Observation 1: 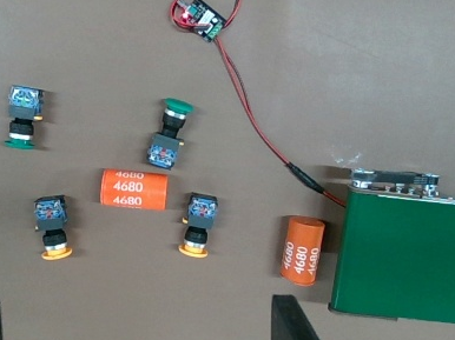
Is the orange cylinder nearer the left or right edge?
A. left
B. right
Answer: A
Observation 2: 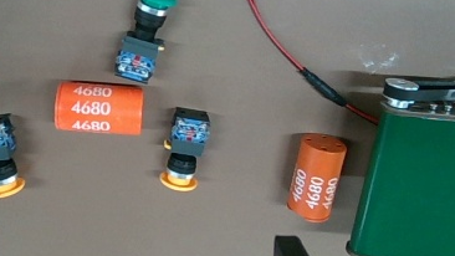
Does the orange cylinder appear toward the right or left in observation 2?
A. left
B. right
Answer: A
